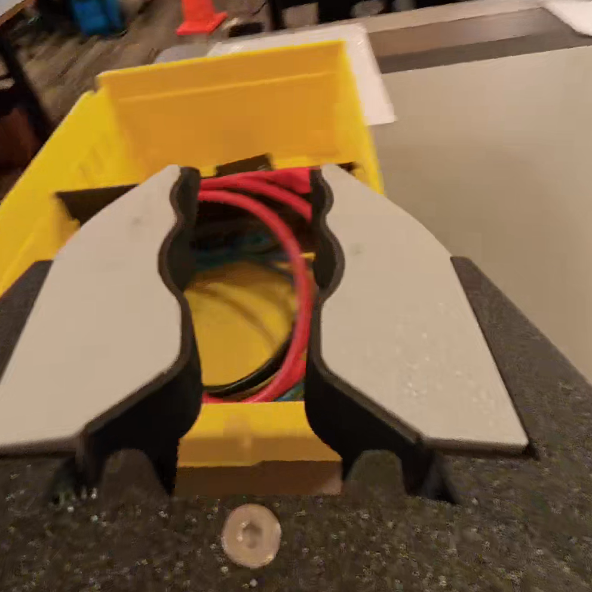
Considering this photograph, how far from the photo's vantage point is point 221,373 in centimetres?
29.4

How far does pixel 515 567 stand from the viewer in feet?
0.181

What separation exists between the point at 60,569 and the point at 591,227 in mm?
369

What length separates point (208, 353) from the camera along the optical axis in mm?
304

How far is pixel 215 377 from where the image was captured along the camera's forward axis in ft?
0.960

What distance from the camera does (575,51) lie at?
499mm

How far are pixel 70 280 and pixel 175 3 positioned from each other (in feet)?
15.266

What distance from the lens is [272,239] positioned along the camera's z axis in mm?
319

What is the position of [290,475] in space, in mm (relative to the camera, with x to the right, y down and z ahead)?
(-6, 84, 258)

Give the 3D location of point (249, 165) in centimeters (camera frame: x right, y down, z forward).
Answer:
(-4.2, -11.4, 39.6)

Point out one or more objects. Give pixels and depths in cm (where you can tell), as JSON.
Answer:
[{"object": "yellow bin", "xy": [227, 107], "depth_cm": 39.8}, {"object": "switch", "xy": [91, 196]}]

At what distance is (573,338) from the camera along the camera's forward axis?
0.289 metres

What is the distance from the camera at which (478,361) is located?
0.079 metres
